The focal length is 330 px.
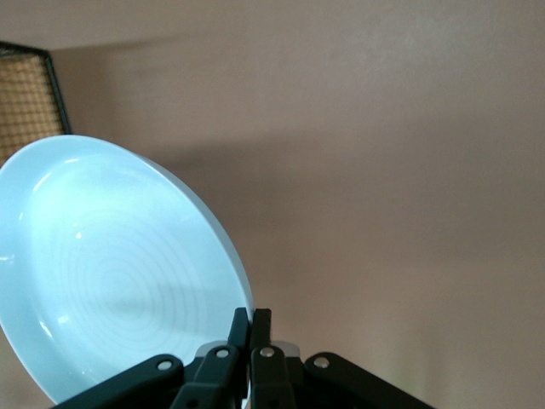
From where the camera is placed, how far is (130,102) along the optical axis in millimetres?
475

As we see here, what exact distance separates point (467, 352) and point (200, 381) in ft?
1.87

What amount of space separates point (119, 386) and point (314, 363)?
0.200 ft

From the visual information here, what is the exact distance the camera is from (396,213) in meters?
0.47

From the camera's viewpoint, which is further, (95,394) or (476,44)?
(476,44)

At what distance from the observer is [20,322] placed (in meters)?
0.20

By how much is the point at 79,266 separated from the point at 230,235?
1.071 ft

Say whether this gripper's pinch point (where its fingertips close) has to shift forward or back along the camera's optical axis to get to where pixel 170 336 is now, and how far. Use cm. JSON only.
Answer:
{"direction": "forward", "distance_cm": 2.7}

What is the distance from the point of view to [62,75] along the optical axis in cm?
47.6

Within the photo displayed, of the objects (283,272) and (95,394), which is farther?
(283,272)

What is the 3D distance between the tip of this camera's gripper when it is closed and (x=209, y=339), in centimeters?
3.3

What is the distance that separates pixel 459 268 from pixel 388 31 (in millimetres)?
343

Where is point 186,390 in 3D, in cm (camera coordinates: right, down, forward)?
(-2.4, 5.1, 9.1)

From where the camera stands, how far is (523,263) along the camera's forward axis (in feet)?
1.52

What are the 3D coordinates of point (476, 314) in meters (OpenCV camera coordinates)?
(0.310, 0.167, 0.502)

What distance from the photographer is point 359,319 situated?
0.54 m

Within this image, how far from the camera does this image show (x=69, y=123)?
0.50m

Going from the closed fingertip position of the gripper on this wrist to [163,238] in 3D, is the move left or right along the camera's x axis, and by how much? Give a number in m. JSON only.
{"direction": "left", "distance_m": 0.048}

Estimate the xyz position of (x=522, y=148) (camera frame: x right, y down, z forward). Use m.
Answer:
(0.316, -0.073, 0.417)

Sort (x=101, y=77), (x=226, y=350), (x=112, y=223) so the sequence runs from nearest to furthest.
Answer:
(x=226, y=350) < (x=112, y=223) < (x=101, y=77)

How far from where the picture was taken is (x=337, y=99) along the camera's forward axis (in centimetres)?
43.1

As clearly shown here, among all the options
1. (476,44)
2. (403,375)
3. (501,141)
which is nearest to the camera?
(476,44)

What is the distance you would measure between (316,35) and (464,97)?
201mm

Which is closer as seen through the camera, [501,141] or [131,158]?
[131,158]

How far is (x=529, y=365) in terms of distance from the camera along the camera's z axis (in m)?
0.52

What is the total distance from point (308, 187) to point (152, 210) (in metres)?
0.33

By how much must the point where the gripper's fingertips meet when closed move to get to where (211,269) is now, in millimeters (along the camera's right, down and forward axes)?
(-21, -27, 4)
